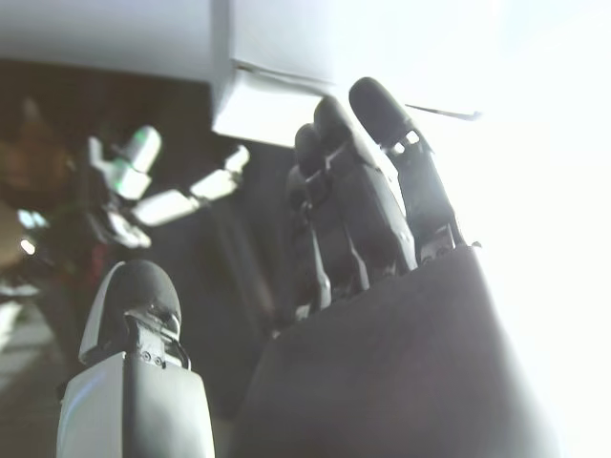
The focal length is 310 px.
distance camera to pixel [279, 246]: 90.8 cm.
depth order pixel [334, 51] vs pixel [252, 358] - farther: Pixel [252, 358].
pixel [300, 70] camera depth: 13.8 cm.
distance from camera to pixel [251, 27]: 12.7 cm.
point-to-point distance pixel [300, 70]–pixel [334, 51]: 1.9 cm.
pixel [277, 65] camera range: 13.4 cm.
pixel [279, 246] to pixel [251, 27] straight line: 79.5 cm.
